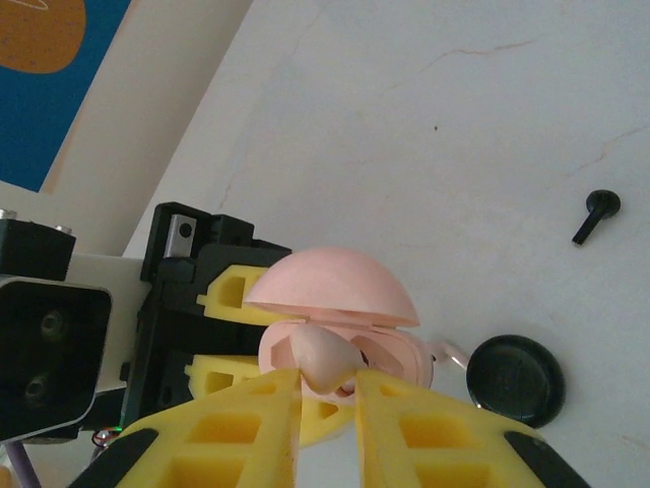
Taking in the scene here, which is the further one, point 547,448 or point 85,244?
point 85,244

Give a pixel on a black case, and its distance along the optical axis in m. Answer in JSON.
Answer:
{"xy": [515, 378], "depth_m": 0.207}

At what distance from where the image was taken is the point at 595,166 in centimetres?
23.1

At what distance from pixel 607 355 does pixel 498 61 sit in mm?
214

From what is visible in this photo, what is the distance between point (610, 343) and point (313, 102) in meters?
0.342

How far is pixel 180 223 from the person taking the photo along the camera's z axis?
6.44 inches

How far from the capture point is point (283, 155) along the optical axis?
0.433 m

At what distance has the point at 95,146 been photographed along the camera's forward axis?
615 millimetres

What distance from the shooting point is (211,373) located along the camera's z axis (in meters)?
0.134

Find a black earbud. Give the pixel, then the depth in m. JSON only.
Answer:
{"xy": [595, 210], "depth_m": 0.215}

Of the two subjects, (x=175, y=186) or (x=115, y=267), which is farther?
(x=175, y=186)

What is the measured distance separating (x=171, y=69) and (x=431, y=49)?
468 millimetres

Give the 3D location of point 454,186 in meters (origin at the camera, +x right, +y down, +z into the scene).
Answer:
(0.095, -0.041, 0.287)

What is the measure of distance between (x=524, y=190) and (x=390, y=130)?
131 millimetres

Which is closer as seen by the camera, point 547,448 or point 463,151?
point 547,448

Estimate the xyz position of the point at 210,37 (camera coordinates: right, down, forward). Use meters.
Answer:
(-0.187, -0.345, 0.661)

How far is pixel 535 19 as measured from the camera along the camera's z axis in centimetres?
28.4

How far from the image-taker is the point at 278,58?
50.3 cm

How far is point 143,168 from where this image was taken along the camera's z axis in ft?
2.202
